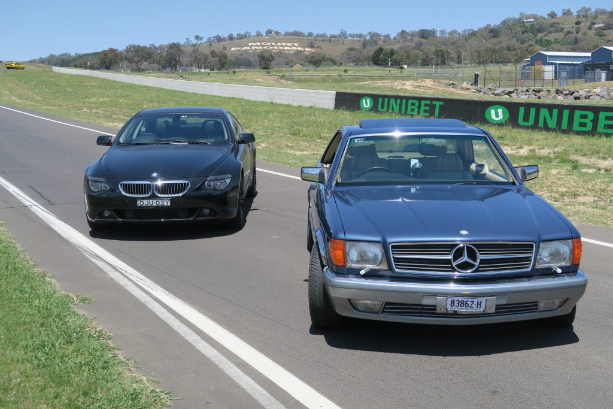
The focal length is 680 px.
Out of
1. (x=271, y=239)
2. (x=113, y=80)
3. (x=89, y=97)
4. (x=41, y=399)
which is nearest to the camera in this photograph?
(x=41, y=399)

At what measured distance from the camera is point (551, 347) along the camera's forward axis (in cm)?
492

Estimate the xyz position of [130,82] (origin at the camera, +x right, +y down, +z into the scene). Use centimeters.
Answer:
(-1436, -990, 5556)

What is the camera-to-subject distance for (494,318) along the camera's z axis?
4.59 m

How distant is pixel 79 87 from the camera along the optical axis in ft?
166

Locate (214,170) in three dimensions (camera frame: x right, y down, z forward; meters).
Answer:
(-1.14, -0.41, 8.43)

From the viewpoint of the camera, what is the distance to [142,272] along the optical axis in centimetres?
685

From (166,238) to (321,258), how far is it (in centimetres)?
377

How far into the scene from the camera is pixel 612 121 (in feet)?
54.7

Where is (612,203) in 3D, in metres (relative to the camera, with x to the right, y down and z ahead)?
(4.79, -0.02, 10.70)

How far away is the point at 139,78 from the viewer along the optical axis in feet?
178

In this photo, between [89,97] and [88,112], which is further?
[89,97]

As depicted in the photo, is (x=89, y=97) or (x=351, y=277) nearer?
(x=351, y=277)

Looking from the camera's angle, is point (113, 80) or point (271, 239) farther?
point (113, 80)

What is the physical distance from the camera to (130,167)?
8.32 metres

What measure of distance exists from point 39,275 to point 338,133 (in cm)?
328

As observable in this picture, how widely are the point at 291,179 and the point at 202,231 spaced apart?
14.9 feet

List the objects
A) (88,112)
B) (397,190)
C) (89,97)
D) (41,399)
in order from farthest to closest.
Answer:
(89,97)
(88,112)
(397,190)
(41,399)

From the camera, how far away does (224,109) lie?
10.8 meters

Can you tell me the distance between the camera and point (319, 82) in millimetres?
74750

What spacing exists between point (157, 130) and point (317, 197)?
14.0 feet

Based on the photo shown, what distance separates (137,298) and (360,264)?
90.1 inches

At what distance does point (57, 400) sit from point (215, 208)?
456cm
